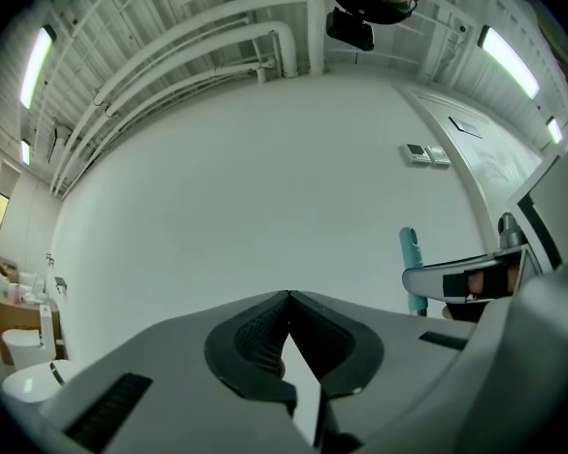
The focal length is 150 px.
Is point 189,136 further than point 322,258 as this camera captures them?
Yes

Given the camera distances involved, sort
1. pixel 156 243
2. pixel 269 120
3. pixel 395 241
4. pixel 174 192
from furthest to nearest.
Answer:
pixel 269 120 → pixel 174 192 → pixel 156 243 → pixel 395 241

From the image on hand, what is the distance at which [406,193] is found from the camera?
1.118 ft

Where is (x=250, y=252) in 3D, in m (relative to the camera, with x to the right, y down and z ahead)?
(-0.083, 0.063, 0.350)

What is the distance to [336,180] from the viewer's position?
38.3cm

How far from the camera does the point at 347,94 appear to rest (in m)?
0.55

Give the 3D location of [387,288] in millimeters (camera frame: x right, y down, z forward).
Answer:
(232, 141, 276)

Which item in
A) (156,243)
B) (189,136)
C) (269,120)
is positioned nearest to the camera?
(156,243)

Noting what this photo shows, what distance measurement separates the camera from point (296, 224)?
14.08 inches

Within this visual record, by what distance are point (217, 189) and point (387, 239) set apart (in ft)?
1.64

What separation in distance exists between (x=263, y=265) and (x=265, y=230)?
86mm

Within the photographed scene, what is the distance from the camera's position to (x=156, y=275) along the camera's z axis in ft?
1.21

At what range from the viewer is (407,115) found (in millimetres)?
457

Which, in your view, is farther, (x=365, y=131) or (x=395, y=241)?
(x=365, y=131)

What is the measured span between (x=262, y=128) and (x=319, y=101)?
0.32 metres

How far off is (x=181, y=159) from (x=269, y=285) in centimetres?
64.1

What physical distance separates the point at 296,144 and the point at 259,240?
344 mm

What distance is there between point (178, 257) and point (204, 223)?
5.12 inches

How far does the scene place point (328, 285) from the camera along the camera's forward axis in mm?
299

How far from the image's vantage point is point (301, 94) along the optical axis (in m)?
0.59

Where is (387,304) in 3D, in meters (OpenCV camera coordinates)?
(0.229, 0.174, 0.265)

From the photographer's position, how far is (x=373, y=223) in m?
0.33
